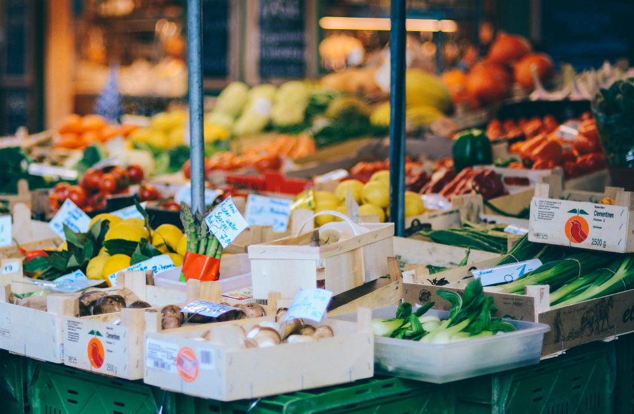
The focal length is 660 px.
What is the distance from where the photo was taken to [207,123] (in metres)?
7.11

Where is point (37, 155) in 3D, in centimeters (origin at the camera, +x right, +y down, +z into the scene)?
(-257, -47, 602)

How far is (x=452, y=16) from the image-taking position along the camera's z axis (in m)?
9.81

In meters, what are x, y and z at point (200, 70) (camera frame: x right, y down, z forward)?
(-0.49, -0.58, 2.77)

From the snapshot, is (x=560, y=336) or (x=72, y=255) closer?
(x=560, y=336)

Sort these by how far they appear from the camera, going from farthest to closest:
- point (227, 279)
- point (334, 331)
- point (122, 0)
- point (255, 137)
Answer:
point (122, 0), point (255, 137), point (227, 279), point (334, 331)

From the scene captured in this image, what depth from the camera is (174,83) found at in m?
9.52

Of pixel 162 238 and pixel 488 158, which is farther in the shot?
pixel 488 158

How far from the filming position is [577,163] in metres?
4.24

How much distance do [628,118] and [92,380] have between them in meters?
2.81

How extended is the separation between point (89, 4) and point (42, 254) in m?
8.33

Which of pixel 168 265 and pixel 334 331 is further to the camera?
pixel 168 265

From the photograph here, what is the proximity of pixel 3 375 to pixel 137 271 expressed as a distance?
70cm

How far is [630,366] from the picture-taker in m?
2.76

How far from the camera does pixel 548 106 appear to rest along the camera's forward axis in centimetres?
559

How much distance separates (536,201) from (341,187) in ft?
4.39

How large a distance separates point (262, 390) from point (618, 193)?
1538 mm

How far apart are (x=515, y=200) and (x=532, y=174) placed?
12.0 inches

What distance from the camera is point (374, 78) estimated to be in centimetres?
688

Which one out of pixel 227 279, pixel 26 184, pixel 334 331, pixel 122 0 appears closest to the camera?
pixel 334 331

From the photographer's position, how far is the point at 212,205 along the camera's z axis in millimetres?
3600

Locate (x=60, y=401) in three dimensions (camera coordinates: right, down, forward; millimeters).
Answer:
(-935, 710, 2391)

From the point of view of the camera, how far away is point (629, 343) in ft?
8.97
